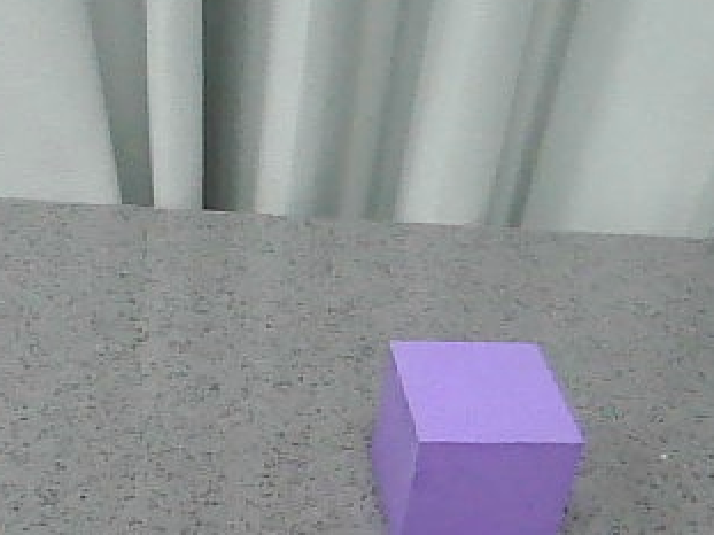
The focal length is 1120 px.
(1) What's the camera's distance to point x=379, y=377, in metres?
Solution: 0.516 m from the camera.
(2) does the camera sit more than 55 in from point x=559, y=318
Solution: No.
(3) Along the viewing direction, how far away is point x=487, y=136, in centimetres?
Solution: It's 63.9 cm away.
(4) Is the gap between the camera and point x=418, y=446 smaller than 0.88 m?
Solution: Yes.
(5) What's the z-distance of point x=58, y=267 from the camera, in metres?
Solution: I'd say 0.560 m.
